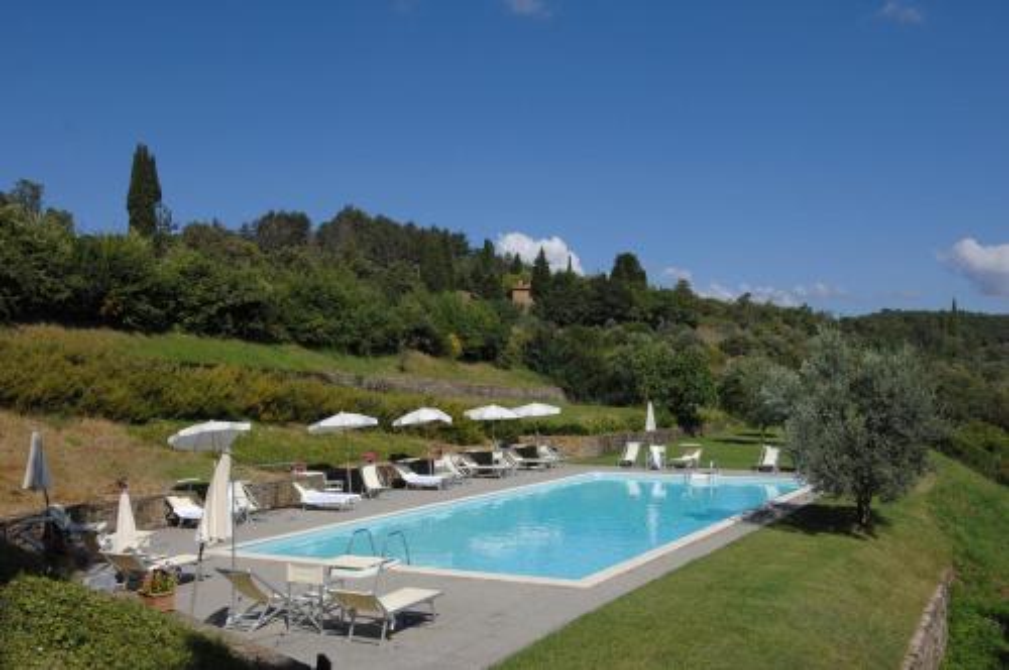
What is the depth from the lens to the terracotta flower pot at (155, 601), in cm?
922.7
